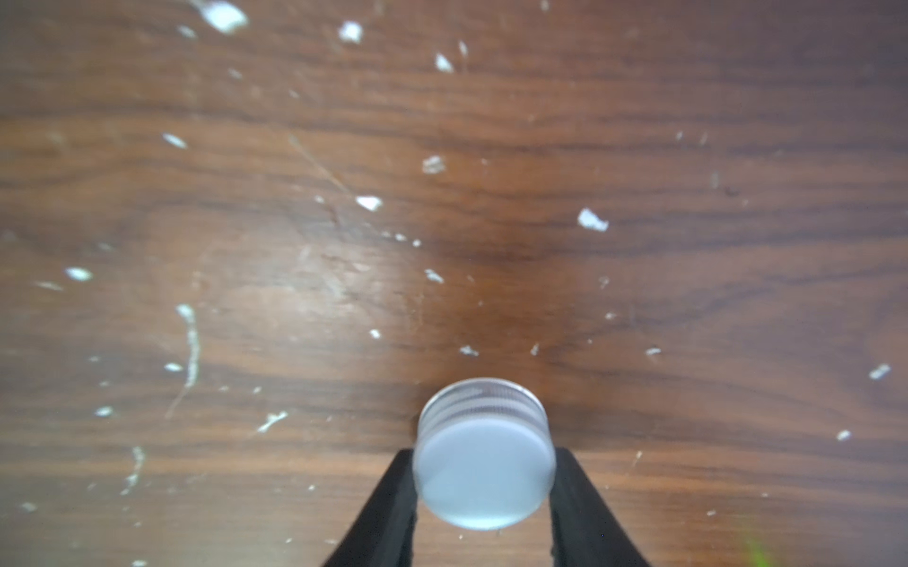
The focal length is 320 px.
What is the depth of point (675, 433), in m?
0.104
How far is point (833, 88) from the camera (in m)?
0.065
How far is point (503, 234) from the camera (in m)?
0.076
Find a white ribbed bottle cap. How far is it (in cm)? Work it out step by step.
Position in the image: (484, 455)
Opposite edges: (414, 454), (554, 454)
Apparent size = 554 - 414 = 140 px
True size: about 3.7 cm
Distance from the camera = focal length * true size / apparent size = 320 * 3.7 / 140 = 8.5 cm
